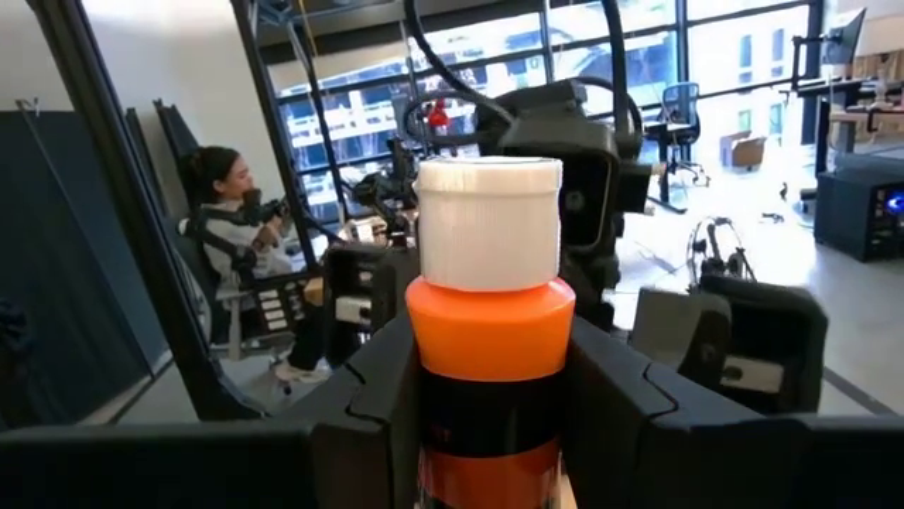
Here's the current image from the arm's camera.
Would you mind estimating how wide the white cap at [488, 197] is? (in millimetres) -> 25 mm
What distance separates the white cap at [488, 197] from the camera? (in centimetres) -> 7.7 cm
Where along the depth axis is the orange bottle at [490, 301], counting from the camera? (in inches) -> 3.2 in
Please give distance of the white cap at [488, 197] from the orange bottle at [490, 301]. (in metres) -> 0.018 m
